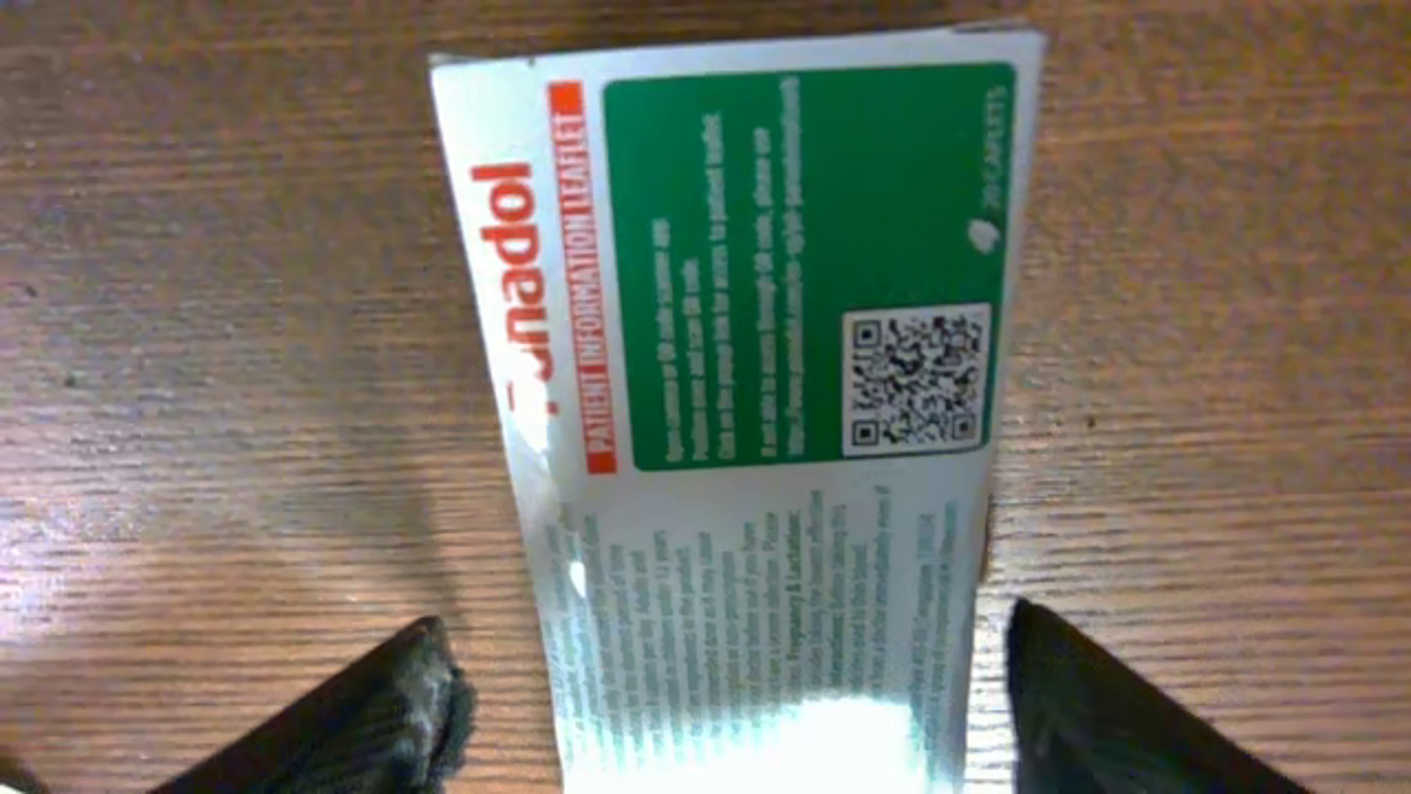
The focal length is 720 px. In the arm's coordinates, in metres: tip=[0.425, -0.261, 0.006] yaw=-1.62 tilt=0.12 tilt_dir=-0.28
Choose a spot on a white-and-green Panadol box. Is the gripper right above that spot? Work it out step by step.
White-and-green Panadol box: at (750, 378)
Spot straight below the gripper: (697, 657)
Offset right in the picture ≈ 0.005 m
Offset up in the picture ≈ 0.043 m
Picture right, in the arm's axes = (cos(yaw), sin(yaw)) = (cos(-1.62), sin(-1.62)) = (-0.049, -0.999)
Picture up, in the arm's axes = (-sin(yaw), cos(yaw)) = (0.999, -0.049)
Move = offset right × picture right + offset up × picture up = 0.005 × (-0.049, -0.999) + 0.043 × (0.999, -0.049) = (0.043, -0.007) m
New position = tip + move = (0.425, -0.261) + (0.043, -0.007) = (0.468, -0.268) m
Distance to move = √(0.043² + (-0.007)²) = 0.044 m
Lined up (within 0.02 m)? 0.044 ≥ 0.02, so no
